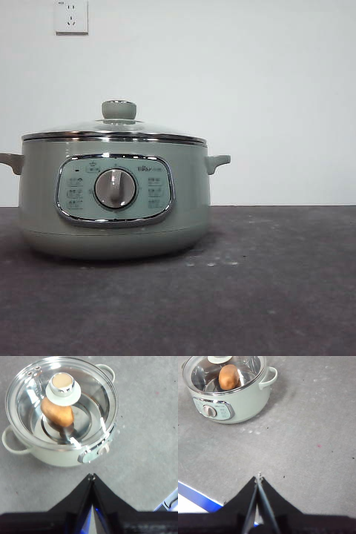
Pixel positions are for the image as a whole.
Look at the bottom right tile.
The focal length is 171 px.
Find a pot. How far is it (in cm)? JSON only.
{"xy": [229, 392], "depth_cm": 43.0}
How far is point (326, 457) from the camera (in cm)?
45.4
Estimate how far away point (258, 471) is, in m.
0.46
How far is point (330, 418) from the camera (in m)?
0.52
